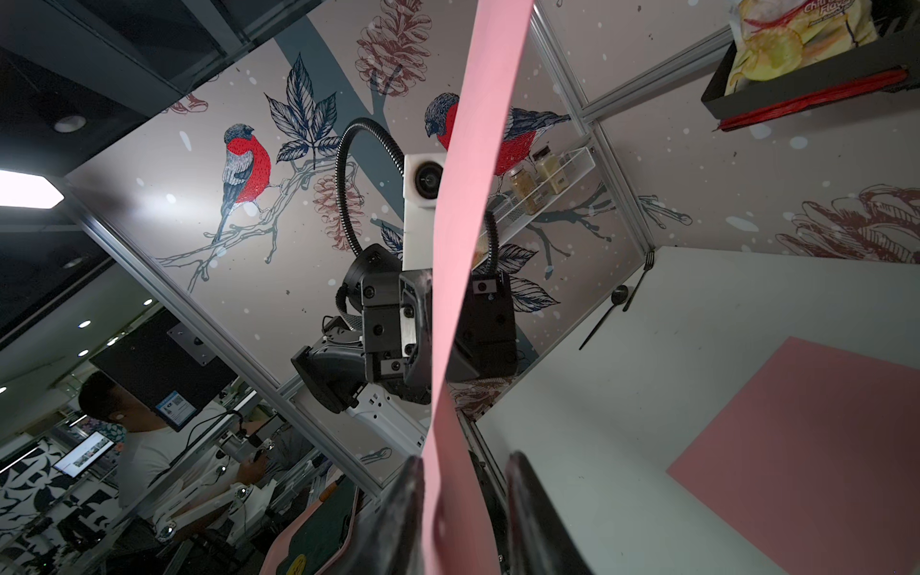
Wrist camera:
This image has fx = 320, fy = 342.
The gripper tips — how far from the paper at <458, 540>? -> approximately 0.016 meters
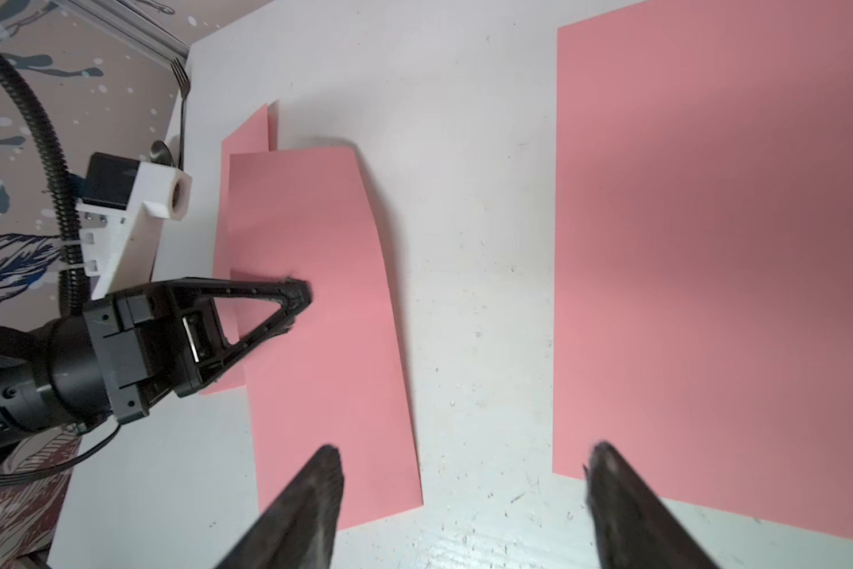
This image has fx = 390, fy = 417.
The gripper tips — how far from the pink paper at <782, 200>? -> approximately 0.220 meters
